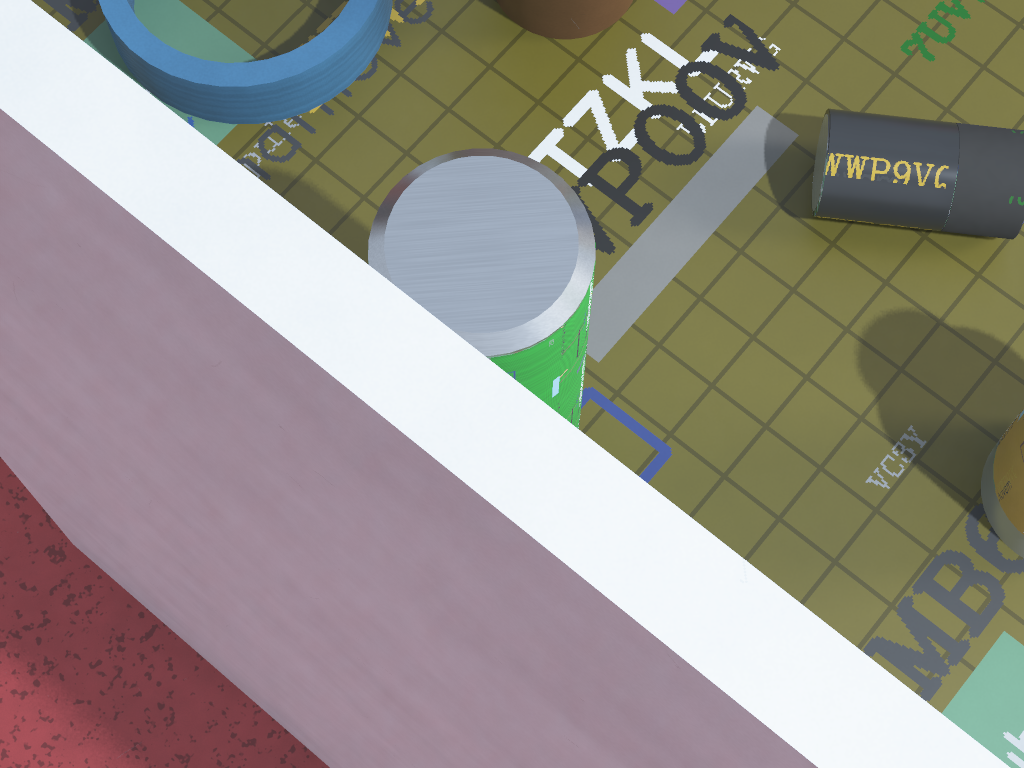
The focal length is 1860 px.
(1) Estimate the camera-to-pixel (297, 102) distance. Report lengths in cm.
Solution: 58.5
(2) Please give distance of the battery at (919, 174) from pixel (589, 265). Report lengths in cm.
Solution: 16.1
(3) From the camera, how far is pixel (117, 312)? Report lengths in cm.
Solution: 42.9
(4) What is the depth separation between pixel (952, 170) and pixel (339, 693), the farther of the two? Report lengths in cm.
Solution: 22.6
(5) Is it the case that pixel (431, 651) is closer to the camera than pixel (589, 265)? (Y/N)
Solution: N.
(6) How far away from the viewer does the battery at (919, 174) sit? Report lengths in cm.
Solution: 55.0
